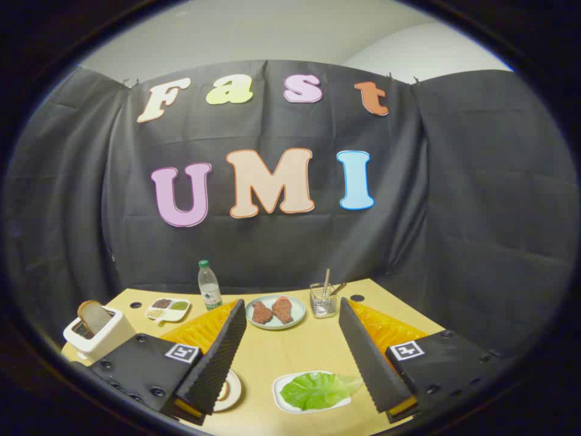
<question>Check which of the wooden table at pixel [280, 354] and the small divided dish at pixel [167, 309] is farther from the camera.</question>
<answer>The small divided dish.</answer>
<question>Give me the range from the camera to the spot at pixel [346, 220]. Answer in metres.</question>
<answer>About 0.891 metres.</answer>
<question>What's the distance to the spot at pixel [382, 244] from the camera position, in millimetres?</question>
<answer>About 894 millimetres.</answer>
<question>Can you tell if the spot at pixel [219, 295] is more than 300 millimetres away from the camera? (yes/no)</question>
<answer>Yes.</answer>
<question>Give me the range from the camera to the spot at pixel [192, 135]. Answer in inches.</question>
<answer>About 30.4 inches.</answer>
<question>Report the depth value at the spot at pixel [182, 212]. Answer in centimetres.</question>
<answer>About 80.0 centimetres.</answer>
